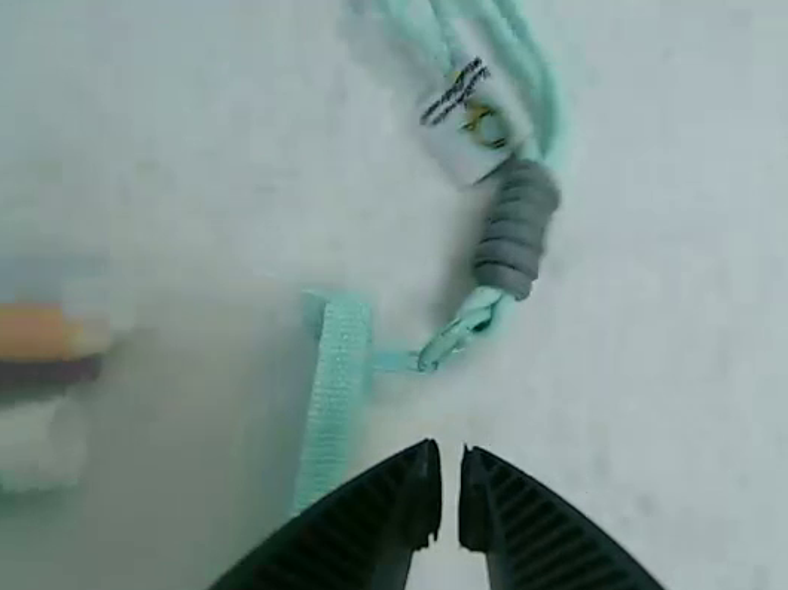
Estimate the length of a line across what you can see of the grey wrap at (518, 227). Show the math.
True size: about 1.8 cm
Edge pixels: (489, 217), (544, 236)
Size in the image = sqrt((544 - 489)^2 + (236 - 217)^2) = 58 px
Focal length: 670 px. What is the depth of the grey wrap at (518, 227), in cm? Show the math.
Distance from the camera = focal length * true size / size in the image = 670 * 1.8 / 58 = 20.8 cm
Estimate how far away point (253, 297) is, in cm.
19.2
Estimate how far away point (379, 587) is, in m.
0.101
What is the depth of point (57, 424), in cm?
17.6
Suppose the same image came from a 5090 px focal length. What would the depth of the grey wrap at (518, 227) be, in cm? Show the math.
Distance from the camera = focal length * true size / size in the image = 5090 * 1.8 / 58 = 158.0 cm
